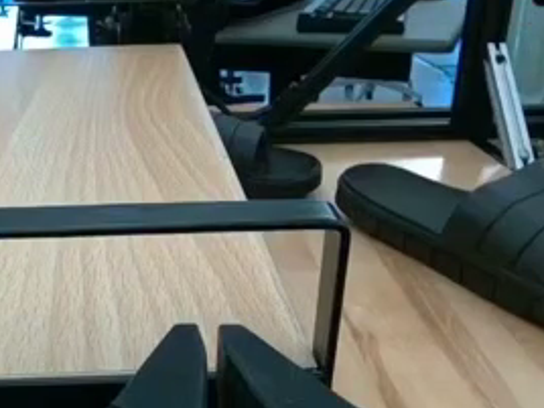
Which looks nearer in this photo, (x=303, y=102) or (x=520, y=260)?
(x=520, y=260)

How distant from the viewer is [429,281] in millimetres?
489

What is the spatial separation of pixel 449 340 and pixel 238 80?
0.80m

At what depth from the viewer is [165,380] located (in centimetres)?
8.0

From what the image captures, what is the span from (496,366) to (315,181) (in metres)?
0.26

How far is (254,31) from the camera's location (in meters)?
1.11

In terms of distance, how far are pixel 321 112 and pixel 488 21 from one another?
0.20 m

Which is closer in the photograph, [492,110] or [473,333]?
[473,333]

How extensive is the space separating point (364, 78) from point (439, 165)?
15.14 inches

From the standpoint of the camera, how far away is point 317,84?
0.77m

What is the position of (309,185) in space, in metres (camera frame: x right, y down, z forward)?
(0.031, -0.016, 0.615)

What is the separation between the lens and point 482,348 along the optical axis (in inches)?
16.39

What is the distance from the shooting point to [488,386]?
383mm

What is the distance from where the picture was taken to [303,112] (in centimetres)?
82.3

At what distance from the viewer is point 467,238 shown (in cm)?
46.6

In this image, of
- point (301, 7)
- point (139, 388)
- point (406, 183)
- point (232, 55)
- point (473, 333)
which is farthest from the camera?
point (301, 7)

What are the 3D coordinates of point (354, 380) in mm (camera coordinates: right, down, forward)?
(44, 99, 378)

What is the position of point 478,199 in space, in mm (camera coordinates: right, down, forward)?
(135, -2, 476)

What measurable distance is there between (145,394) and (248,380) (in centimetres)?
1.4

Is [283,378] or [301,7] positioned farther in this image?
[301,7]

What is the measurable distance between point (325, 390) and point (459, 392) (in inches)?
12.56

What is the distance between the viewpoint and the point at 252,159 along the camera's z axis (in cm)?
60.5

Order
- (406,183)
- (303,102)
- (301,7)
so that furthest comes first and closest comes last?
1. (301,7)
2. (303,102)
3. (406,183)
